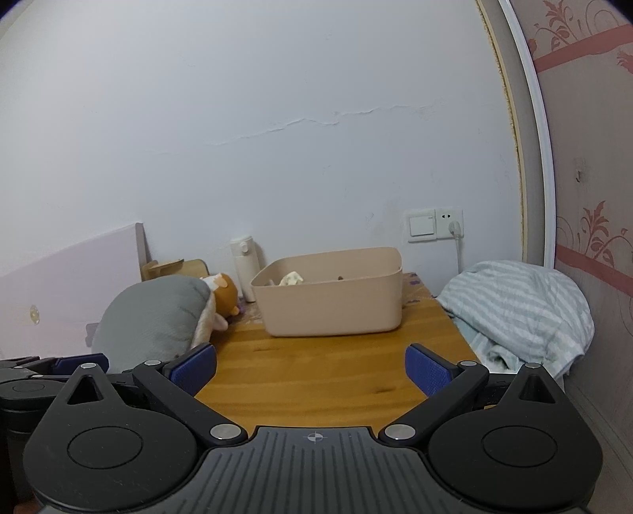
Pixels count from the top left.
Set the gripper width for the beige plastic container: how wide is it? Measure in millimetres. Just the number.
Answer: 262
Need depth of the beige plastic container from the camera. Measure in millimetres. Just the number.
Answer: 509
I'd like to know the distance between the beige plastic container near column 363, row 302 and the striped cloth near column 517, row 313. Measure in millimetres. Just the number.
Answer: 325
